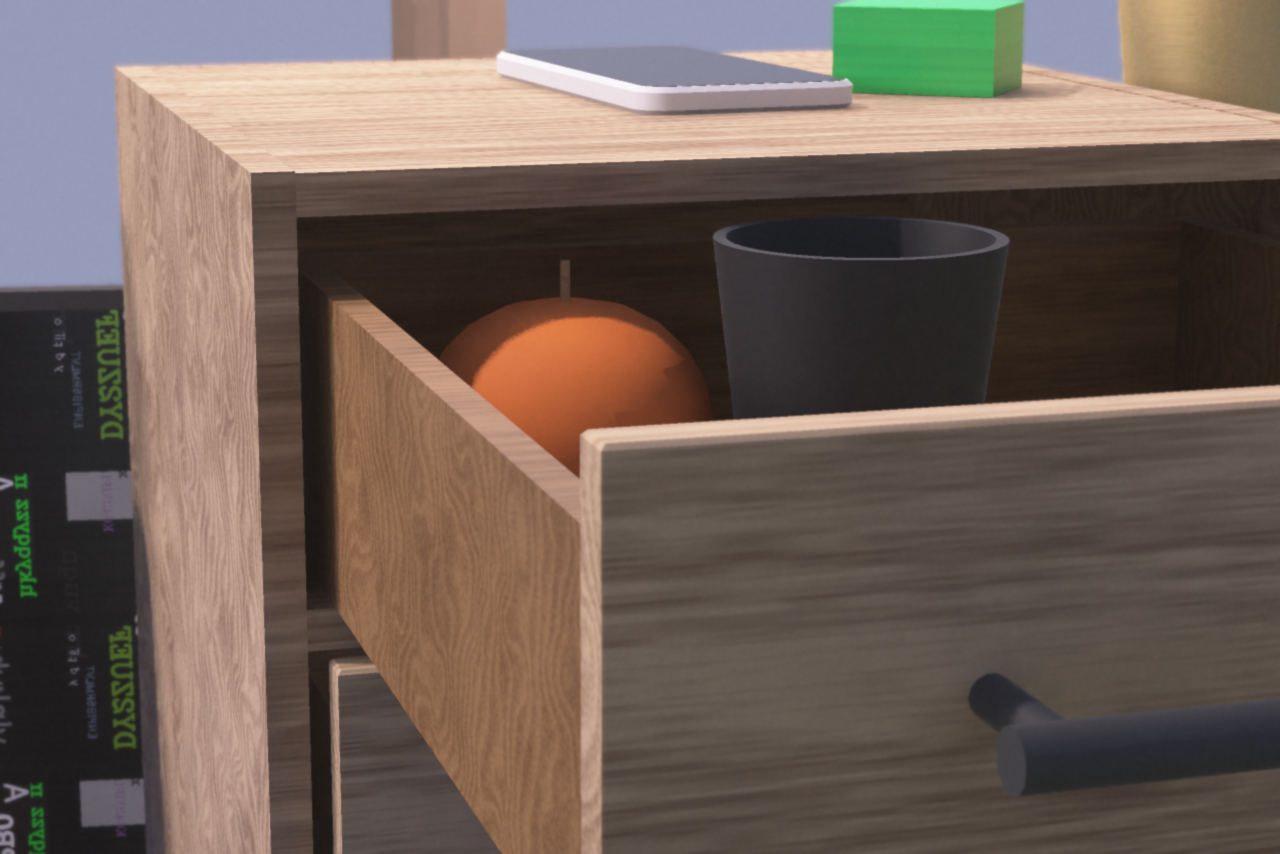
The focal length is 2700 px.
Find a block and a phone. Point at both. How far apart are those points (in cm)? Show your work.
Block: pixel (929, 47), depth ≈ 81.7 cm
Phone: pixel (674, 80), depth ≈ 78.0 cm
Difference in the image plane ≈ 7.9 cm
Depth difference = 81.7 - 78.0 = 3.7 cm
Total distance = √(difference in the image plane² + depth difference²) = √(7.9² + 3.7²) = 8.7 cm
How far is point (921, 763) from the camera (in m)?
0.439
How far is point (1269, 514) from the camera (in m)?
0.448
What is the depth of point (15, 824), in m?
1.156
